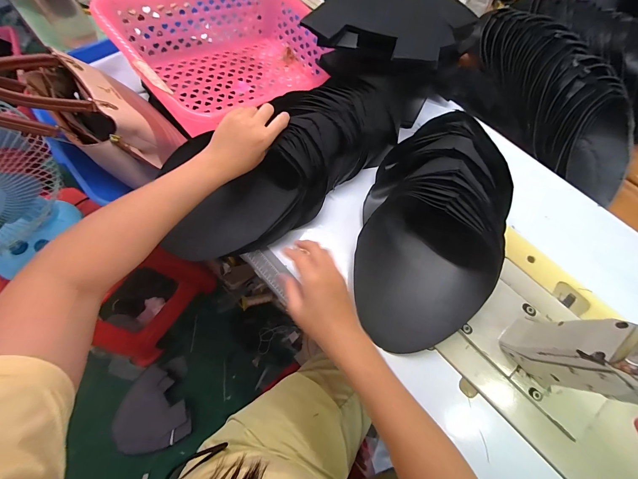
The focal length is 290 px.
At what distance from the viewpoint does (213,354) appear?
1.096 meters

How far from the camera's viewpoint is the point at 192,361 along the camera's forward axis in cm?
107.4

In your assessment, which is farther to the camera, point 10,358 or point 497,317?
point 497,317

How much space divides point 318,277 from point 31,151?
587 millimetres

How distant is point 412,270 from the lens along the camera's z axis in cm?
41.6

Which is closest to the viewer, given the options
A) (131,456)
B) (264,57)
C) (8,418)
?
(8,418)

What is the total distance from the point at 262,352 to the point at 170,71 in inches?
36.61

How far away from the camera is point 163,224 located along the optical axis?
0.357 meters

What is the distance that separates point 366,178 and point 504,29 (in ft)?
1.676

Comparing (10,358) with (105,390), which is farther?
(105,390)

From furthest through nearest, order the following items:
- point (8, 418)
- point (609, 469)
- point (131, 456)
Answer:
1. point (131, 456)
2. point (609, 469)
3. point (8, 418)

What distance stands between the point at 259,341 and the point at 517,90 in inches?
42.75

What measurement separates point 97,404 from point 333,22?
4.318ft

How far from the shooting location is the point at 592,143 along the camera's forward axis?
2.135 ft

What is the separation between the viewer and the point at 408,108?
1.831 feet

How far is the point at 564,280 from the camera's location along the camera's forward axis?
43.6 cm

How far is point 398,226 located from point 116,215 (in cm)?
35.8

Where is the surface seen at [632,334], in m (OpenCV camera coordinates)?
(0.281, 0.085, 0.262)

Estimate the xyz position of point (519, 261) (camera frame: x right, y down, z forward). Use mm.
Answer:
(310, 34, 452)

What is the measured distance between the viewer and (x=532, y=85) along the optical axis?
24.22 inches

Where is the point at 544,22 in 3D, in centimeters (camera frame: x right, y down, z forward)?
(47.5, -45.5, 61.7)

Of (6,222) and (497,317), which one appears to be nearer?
(497,317)

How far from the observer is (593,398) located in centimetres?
37.8
